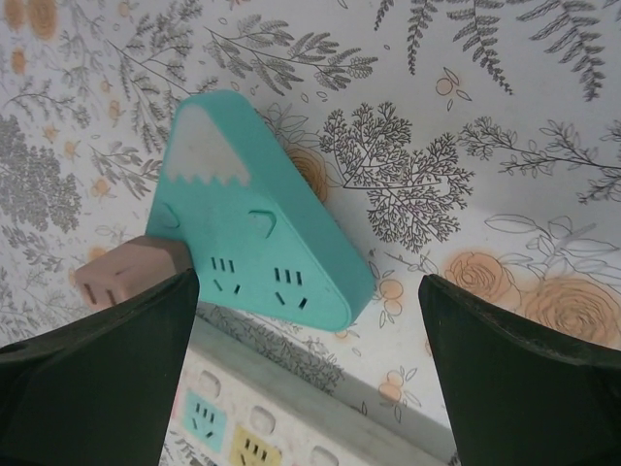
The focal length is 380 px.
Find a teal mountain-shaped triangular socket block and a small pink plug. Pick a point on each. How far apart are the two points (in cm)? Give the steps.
Teal mountain-shaped triangular socket block: at (273, 256), depth ≈ 18.9 cm
Small pink plug: at (143, 261), depth ≈ 19.5 cm
Difference across the image ≈ 6.7 cm
Depth difference = 19.5 - 18.9 = 0.6 cm
Straight-line distance = √(difference across the image² + depth difference²) = √(6.7² + 0.6²) = 6.7 cm
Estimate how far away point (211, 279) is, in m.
0.218
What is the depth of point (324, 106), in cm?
20.1
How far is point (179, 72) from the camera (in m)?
0.243
